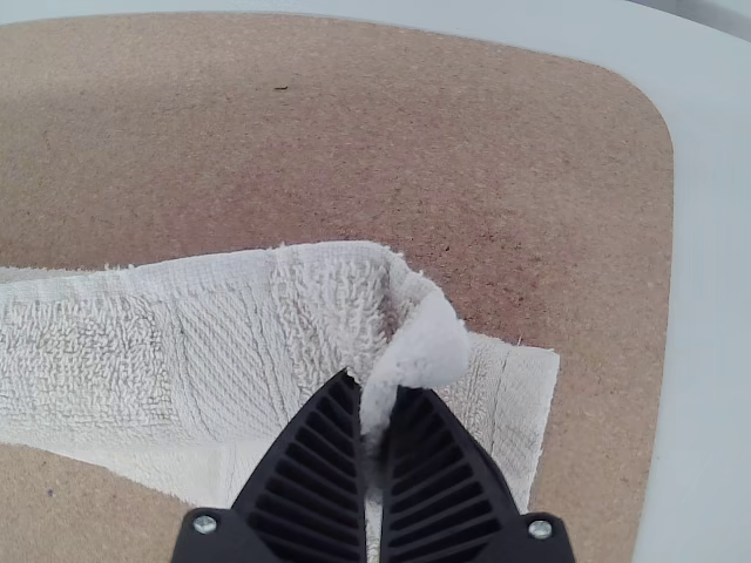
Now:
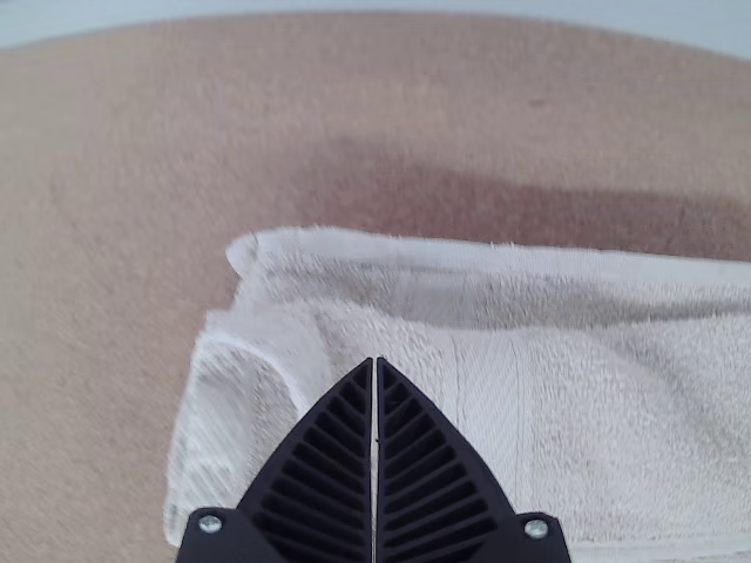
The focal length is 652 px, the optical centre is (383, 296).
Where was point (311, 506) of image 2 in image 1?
on the gripper
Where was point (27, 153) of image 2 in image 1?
out of view
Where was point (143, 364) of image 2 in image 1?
out of view
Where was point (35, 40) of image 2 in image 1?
out of view
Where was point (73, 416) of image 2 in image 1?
out of view
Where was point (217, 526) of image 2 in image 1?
on the gripper
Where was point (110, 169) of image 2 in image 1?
out of view
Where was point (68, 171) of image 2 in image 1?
out of view
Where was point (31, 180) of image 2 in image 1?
out of view
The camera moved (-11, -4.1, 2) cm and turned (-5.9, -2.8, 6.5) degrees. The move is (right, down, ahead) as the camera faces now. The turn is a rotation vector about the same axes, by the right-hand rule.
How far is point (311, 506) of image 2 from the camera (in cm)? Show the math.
In image 1: it moves with the camera, so can't triangulate
Depth ≈ 11.2 cm
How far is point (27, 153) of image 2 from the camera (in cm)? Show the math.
In image 1: out of view, so can't triangulate
Depth ≈ 30.6 cm
